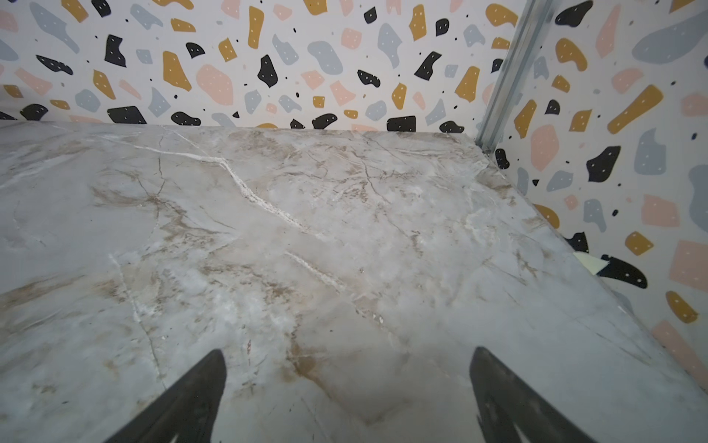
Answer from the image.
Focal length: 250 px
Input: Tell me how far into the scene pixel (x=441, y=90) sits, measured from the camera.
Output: 44.2 centimetres
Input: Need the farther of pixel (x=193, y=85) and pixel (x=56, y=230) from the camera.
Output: pixel (x=193, y=85)
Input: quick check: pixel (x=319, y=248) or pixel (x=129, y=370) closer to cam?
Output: pixel (x=129, y=370)
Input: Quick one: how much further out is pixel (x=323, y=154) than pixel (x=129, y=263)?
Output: 16.3 centimetres
